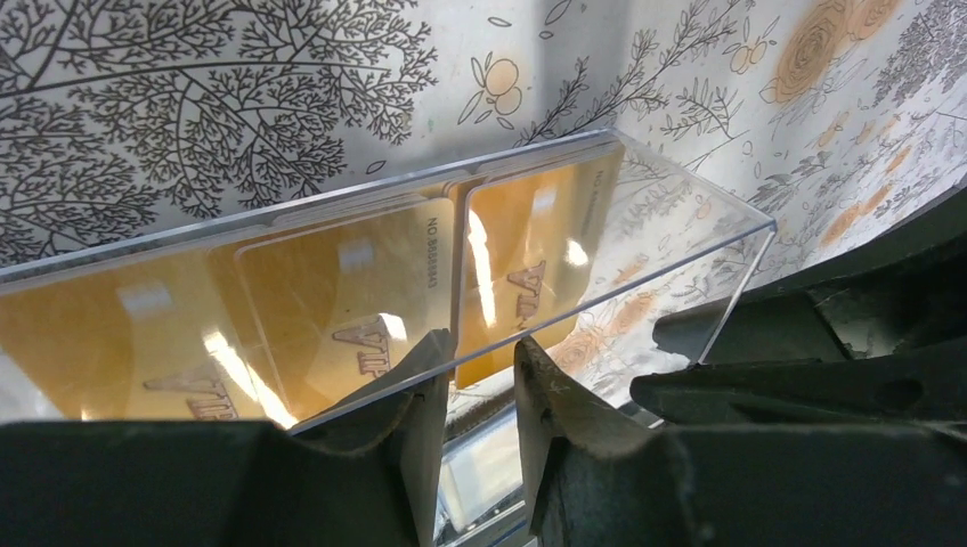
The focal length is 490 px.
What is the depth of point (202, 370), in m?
0.124
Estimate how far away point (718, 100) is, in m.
0.187
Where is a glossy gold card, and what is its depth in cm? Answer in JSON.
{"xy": [119, 335], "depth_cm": 11.0}
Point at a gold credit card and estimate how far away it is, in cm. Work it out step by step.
Position in the image: (347, 284)
Endpoints: (259, 335), (451, 289)
Size in the image = √((451 - 259)² + (335 - 289)²) = 197 px
Actual size ≈ 5.5 cm
Depth = focal length × actual size / size in the image = 490 × 5.5 / 197 = 13.7 cm
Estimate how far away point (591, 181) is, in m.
0.168
